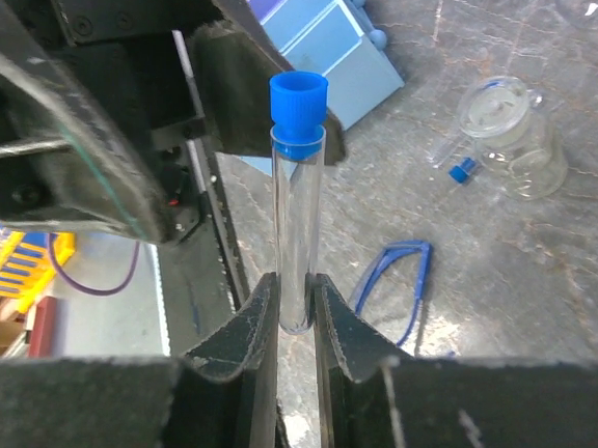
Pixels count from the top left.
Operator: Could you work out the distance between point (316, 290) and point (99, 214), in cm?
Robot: The distance is about 6.4 centimeters.
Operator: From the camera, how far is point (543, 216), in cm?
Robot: Estimated at 26.8 centimeters.
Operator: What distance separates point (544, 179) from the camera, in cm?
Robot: 26.1 centimeters, roughly.
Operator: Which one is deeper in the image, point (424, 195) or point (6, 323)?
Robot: The farther one is point (6, 323).
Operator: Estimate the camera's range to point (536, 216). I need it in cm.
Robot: It's 27.1 centimeters away.
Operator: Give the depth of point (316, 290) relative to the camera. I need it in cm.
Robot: It's roughly 12.3 centimeters from the lens.
